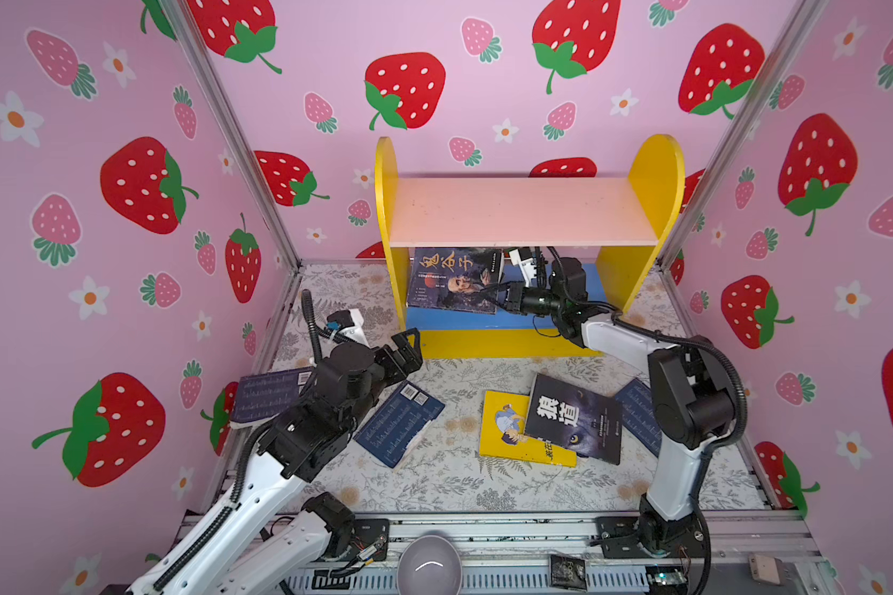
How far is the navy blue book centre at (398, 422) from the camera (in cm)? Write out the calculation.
Opposite edges: (372, 453), (424, 392)
Actual size ≈ 17.6 cm
Size in pixels = √((424 − 372)² + (453 − 392)²) = 80 px
Focal length ≈ 390 px
Distance from the camera = focal length × actual size / size in pixels = 390 × 17.6 / 80 = 85.8 cm
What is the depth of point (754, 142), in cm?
92.4
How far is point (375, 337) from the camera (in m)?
1.060
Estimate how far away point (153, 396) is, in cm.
70.5
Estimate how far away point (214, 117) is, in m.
0.885
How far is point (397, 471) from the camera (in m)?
0.837
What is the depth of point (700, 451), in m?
0.548
